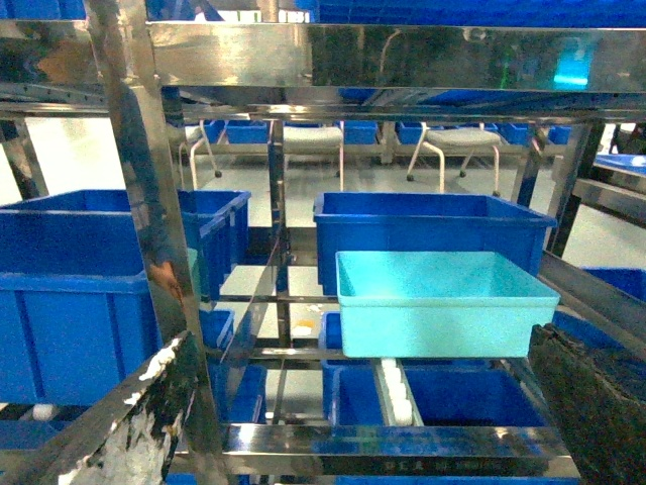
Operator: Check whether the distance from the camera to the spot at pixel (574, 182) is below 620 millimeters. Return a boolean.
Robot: False
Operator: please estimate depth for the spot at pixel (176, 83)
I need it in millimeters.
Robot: Around 258 millimeters
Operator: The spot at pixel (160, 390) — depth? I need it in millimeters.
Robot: Around 80 millimeters
